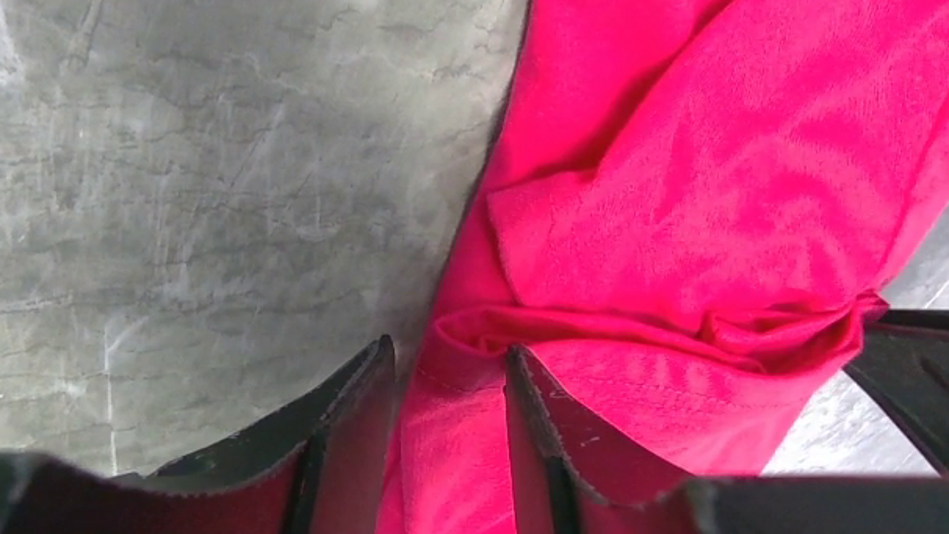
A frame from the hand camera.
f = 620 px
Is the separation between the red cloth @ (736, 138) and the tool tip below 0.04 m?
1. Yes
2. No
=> 2.
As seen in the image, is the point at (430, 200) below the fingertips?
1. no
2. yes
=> 1.
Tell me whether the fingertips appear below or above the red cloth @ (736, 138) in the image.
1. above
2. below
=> 2.
